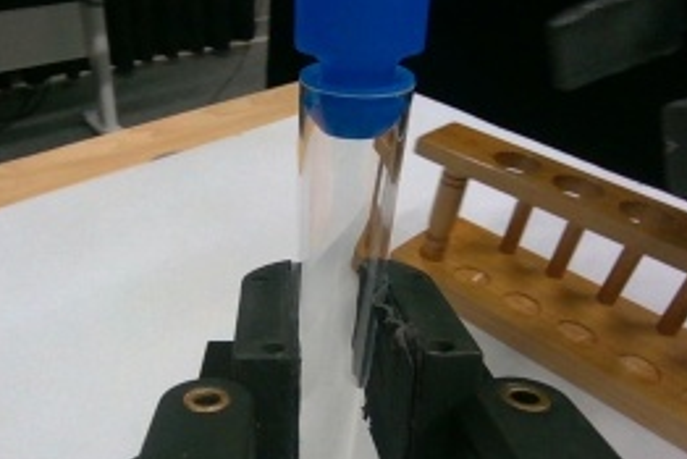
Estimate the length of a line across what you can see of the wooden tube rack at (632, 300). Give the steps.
True size ≈ 9.0 cm
Edge pixels: (595, 396), (669, 208)
Apparent size = √((669 - 595)² + (396 - 208)²) = 202 px
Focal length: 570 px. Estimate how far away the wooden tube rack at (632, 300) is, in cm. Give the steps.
Distance from the camera = focal length · true size / apparent size = 570 · 9.0 / 202 = 25.4 cm
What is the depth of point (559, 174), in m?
0.258
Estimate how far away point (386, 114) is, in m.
0.061
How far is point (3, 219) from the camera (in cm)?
35.2
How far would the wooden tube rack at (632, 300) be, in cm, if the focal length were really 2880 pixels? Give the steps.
Distance from the camera = focal length · true size / apparent size = 2880 · 9.0 / 202 = 128.3 cm
